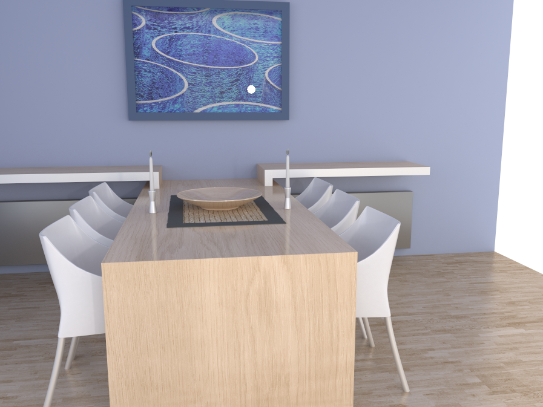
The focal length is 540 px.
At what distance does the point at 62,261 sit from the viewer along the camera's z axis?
216 cm

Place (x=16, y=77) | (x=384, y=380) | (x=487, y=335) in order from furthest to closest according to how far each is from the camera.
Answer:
(x=16, y=77) → (x=487, y=335) → (x=384, y=380)

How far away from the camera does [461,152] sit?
466cm

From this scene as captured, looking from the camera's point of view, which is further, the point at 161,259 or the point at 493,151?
the point at 493,151

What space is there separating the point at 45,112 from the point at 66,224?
1910 mm

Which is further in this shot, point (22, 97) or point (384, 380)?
point (22, 97)

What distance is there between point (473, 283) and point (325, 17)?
2368 millimetres

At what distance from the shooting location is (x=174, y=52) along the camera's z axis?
4100mm

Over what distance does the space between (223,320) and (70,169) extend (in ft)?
7.90

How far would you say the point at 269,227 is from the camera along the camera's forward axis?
2.63 m

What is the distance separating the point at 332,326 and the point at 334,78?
267 cm

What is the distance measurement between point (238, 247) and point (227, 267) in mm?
171

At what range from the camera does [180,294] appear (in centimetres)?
209

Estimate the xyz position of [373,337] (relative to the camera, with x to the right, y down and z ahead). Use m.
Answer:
(0.58, 0.77, 3.05)

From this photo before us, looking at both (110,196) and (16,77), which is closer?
(110,196)

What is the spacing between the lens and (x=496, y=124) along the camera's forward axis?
4.67 metres

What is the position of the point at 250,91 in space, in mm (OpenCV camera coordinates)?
(-167, -886, 4233)

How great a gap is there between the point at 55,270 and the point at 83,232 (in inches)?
17.0

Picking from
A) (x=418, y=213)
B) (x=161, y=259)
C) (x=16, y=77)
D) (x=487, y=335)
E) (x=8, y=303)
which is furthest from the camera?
(x=418, y=213)

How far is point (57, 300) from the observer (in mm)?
3660

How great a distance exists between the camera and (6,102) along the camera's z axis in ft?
13.3

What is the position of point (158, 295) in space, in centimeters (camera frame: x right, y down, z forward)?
(-44, 36, 208)

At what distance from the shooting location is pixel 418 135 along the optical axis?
458 centimetres
